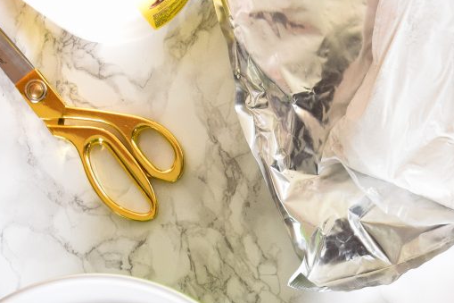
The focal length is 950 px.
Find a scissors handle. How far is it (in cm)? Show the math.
Pixel: (102, 135)
Edge pixels: (19, 80), (173, 180)
Size in pixels = sqrt((173 - 19)**2 + (180 - 80)**2) = 184 px
Actual size ~ 12.5 cm
Distance = focal length * actual size / size in pixels = 950 * 12.5 / 184 = 64.5 cm
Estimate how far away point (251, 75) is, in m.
0.63
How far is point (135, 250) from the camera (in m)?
0.67
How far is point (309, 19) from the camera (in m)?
0.61
